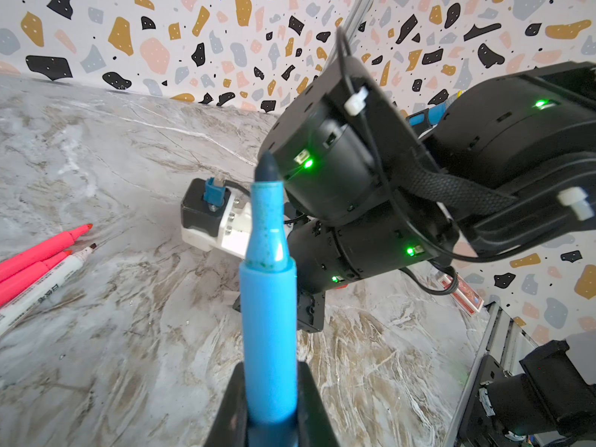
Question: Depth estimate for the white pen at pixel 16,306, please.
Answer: It's roughly 0.182 m from the lens.

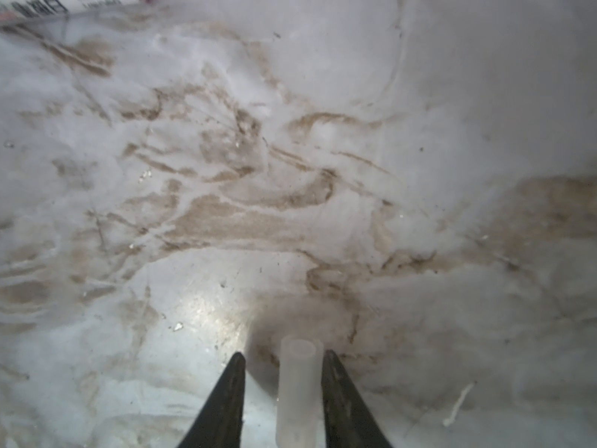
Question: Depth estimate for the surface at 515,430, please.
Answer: It's roughly 0.095 m from the lens.

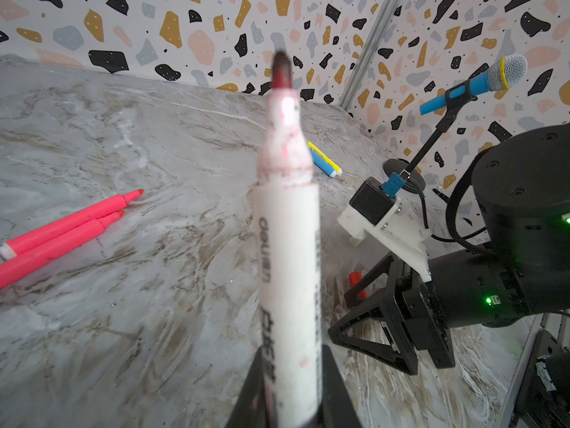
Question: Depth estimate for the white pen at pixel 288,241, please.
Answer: It's roughly 0.047 m from the lens.

